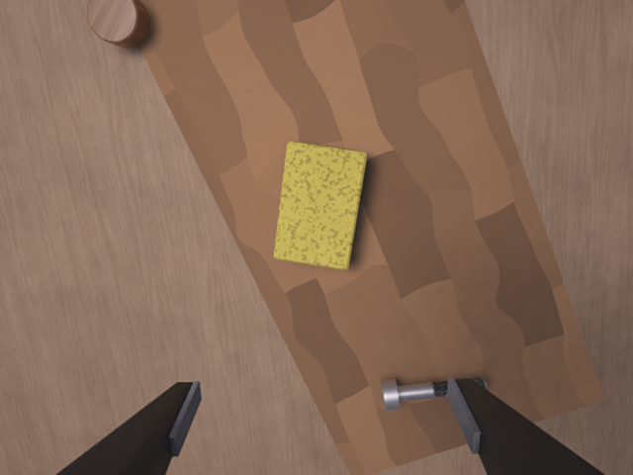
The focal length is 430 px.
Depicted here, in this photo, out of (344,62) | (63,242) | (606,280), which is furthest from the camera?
(63,242)

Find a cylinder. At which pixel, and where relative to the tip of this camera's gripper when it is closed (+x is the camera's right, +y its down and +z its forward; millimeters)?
[119, 21], offset (-170, -227, 247)

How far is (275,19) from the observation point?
383mm

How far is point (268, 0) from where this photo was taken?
0.38 meters

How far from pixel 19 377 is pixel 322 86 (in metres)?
0.46

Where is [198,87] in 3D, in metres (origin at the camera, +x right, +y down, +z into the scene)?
(-0.109, -0.139, 0.402)

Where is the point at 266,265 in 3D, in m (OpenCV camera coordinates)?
(-0.050, 0.028, 0.436)

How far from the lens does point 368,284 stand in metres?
0.43

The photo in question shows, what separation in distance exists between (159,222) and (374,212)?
21.4 centimetres

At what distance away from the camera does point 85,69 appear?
40.9 cm

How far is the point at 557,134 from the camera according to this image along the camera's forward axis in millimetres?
389

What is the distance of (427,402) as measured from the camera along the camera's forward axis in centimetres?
45.6

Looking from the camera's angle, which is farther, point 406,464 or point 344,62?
point 406,464

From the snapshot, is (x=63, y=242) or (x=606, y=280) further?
(x=63, y=242)

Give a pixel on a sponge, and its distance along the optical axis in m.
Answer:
[318, 204], 0.382 m

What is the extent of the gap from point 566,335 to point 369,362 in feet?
0.64

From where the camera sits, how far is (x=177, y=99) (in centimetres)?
40.6

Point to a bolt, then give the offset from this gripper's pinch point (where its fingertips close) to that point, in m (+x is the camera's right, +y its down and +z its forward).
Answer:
(414, 392), offset (0.095, 0.111, 0.307)

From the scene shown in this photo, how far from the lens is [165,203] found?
1.418ft

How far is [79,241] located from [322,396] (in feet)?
0.99
